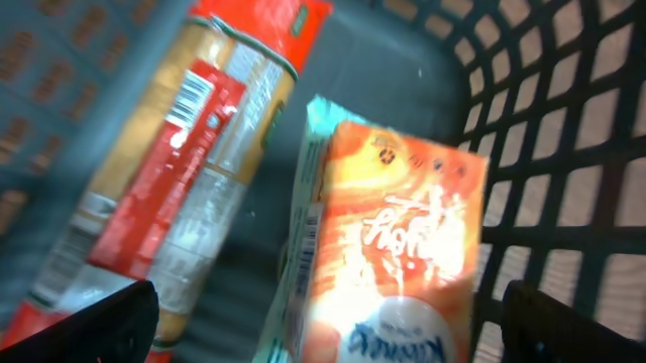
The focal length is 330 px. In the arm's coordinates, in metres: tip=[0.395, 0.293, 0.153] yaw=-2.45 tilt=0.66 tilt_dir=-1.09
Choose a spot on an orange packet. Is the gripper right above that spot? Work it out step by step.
Orange packet: at (399, 242)
Where the gripper would land: (320, 298)
Gap right in the image ≈ 0.023 m
Gap up in the image ≈ 0.016 m
Image right, in the arm's axes = (cos(yaw), sin(yaw)) = (cos(-2.45), sin(-2.45)) = (-0.770, -0.638)
Image up, in the arm's axes = (-sin(yaw), cos(yaw)) = (0.638, -0.770)
Move = gap right × image right + gap up × image up = 0.023 × (-0.770, -0.638) + 0.016 × (0.638, -0.770) = (-0.008, -0.027) m
New position = tip + move = (0.395, 0.293) + (-0.008, -0.027) = (0.387, 0.266) m
Distance to move = √((-0.008)² + (-0.027)²) = 0.028 m
Lined up (within 0.02 m)? 0.028 ≥ 0.02, so no
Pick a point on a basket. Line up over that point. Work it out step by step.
Basket: at (565, 151)
Where the gripper would land: (320, 298)
Gap right in the image ≈ 0.117 m
Gap up in the image ≈ 0.058 m
Image right, in the arm's axes = (cos(yaw), sin(yaw)) = (cos(-2.45), sin(-2.45)) = (-0.770, -0.638)
Image up, in the arm's axes = (-sin(yaw), cos(yaw)) = (0.638, -0.770)
Move = gap right × image right + gap up × image up = 0.117 × (-0.770, -0.638) + 0.058 × (0.638, -0.770) = (-0.053, -0.119) m
New position = tip + move = (0.395, 0.293) + (-0.053, -0.119) = (0.342, 0.174) m
Distance to move = √((-0.053)² + (-0.119)²) = 0.130 m
Already lined up (within 0.02 m)? 0.130 ≥ 0.02, so no
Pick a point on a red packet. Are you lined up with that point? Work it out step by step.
Red packet: at (192, 151)
Where the gripper would land: (320, 298)
Gap right in the image ≈ -0.059 m
Gap up in the image ≈ 0.066 m
Image right, in the arm's axes = (cos(yaw), sin(yaw)) = (cos(-2.45), sin(-2.45)) = (-0.770, -0.638)
Image up, in the arm's axes = (-sin(yaw), cos(yaw)) = (0.638, -0.770)
Move = gap right × image right + gap up × image up = -0.059 × (-0.770, -0.638) + 0.066 × (0.638, -0.770) = (0.088, -0.013) m
New position = tip + move = (0.395, 0.293) + (0.088, -0.013) = (0.483, 0.280) m
Distance to move = √(0.088² + (-0.013)²) = 0.089 m
Lined up (within 0.02 m)? 0.089 ≥ 0.02, so no
